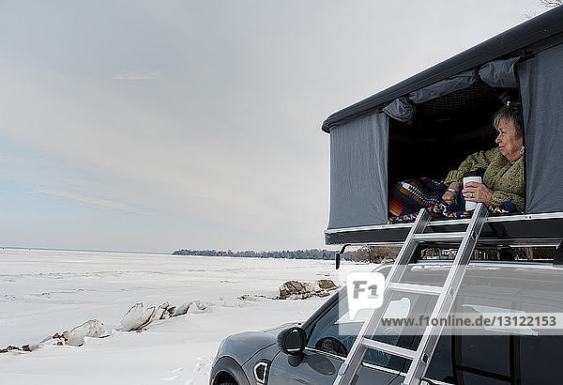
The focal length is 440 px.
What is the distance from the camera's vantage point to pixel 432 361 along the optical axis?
2240 mm

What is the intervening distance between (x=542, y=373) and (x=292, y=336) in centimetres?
154

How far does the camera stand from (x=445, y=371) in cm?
215

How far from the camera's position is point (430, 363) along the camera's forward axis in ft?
7.33

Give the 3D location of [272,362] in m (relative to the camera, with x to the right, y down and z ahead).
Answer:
(-0.06, 1.23, 3.19)

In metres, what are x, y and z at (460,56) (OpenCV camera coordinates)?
(1.10, -0.83, 2.71)

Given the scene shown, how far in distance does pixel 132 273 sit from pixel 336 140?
2938cm

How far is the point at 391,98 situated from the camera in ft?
10.3

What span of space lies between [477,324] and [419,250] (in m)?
0.70

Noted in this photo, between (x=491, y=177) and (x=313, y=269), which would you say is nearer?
(x=491, y=177)

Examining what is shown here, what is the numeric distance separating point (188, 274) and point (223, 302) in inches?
746

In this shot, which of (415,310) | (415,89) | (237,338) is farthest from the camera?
(237,338)

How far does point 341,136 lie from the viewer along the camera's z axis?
367cm

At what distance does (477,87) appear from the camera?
3.58 metres

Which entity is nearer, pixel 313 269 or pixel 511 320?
pixel 511 320

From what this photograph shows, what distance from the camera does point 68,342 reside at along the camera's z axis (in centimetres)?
789

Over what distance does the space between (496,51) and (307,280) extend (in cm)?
2389

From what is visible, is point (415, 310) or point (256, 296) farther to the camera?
point (256, 296)

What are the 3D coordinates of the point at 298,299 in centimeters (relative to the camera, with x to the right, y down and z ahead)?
(58, 356, 1470)

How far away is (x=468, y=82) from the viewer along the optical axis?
2.70 metres

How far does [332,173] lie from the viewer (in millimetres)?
3777

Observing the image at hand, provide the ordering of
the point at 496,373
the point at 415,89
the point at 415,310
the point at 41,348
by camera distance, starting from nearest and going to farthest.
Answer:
the point at 496,373 < the point at 415,310 < the point at 415,89 < the point at 41,348

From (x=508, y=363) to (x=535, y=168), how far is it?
104 cm
